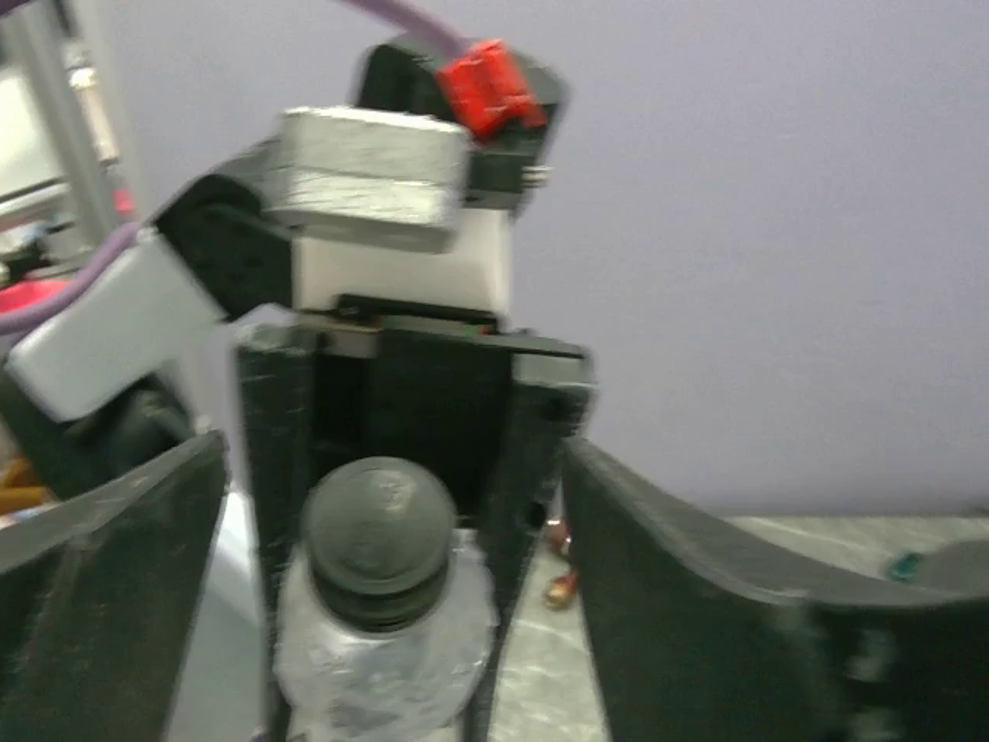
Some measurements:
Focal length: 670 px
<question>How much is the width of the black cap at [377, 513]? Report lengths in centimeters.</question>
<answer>2.7cm.</answer>
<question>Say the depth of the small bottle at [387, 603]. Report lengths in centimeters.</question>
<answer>12.2cm.</answer>
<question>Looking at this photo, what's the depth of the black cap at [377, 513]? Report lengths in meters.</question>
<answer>0.124m.</answer>
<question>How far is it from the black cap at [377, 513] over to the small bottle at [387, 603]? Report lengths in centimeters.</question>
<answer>1.6cm.</answer>
